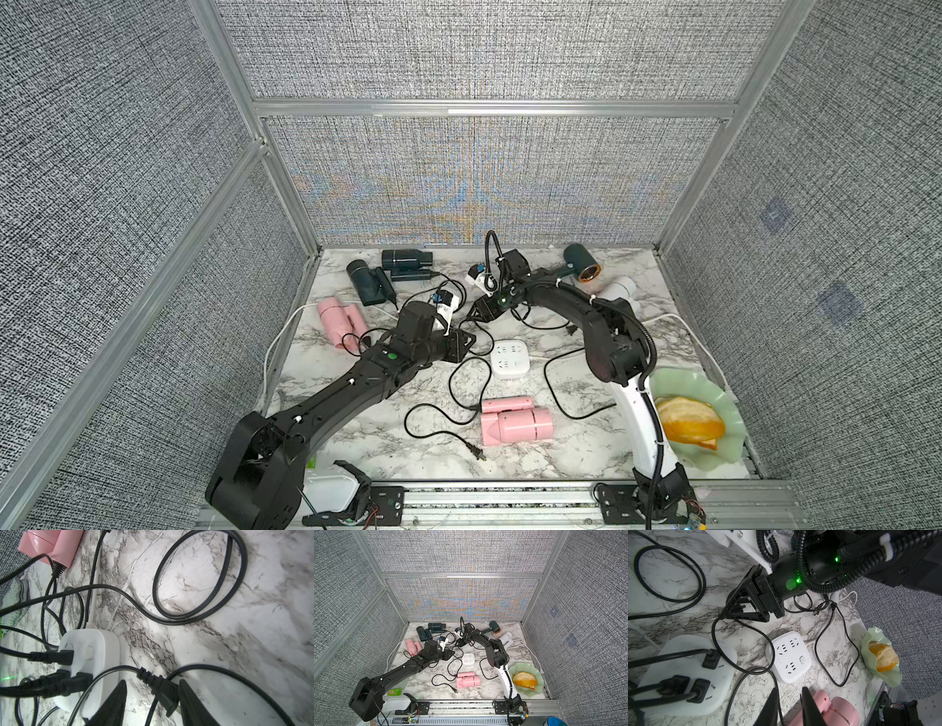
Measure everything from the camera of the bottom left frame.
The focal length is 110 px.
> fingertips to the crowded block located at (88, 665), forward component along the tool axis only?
Approx. 3.5 centimetres.
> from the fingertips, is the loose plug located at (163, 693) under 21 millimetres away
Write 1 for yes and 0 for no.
1
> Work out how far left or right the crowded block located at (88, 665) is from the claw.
Left 7.9 centimetres.
